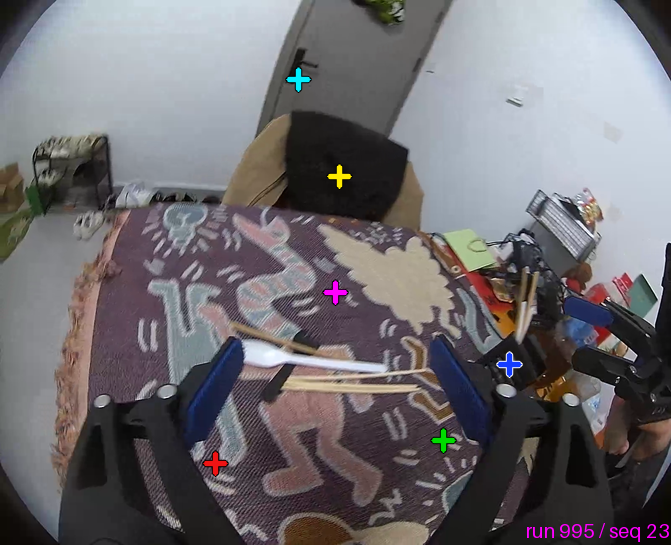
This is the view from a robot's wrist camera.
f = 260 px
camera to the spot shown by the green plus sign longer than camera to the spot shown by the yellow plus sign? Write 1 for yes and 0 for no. 0
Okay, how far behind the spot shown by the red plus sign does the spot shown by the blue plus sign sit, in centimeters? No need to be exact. 9 centimetres.
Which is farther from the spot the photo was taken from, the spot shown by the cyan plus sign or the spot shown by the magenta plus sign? The spot shown by the cyan plus sign.
